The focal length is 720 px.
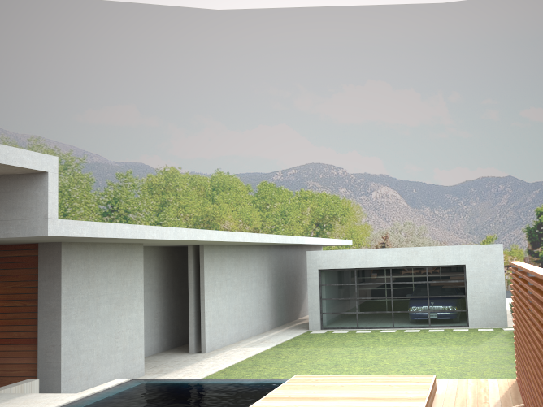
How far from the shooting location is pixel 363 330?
24819mm

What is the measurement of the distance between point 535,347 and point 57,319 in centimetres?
956

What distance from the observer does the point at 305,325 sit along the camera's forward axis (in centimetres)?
2726

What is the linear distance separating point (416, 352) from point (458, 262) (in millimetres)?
6566

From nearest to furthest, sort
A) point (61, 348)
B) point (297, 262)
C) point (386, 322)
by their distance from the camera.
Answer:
point (61, 348) < point (386, 322) < point (297, 262)

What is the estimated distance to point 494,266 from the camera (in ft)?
77.9

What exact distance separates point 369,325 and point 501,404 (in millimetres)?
16163

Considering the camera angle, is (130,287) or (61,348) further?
(130,287)

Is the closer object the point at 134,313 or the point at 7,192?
the point at 7,192

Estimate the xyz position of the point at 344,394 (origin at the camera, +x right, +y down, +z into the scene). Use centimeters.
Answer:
(89, 233, 879)

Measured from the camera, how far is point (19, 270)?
1407cm

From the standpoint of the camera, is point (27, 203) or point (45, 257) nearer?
point (27, 203)

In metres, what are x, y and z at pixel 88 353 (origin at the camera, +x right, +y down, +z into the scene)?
(-3.52, 2.90, 14.31)

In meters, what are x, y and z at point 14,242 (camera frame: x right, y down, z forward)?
(-4.47, 0.68, 12.98)

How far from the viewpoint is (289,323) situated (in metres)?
28.2

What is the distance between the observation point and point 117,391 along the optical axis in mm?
11250

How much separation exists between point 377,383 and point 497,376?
5.94 metres

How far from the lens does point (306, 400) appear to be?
852 centimetres

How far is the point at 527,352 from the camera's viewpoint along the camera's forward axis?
7.77m

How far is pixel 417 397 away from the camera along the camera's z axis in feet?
27.5

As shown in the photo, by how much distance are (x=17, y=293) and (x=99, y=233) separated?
3804mm

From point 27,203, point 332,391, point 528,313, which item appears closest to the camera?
point 528,313

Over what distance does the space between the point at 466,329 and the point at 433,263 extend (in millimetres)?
2435
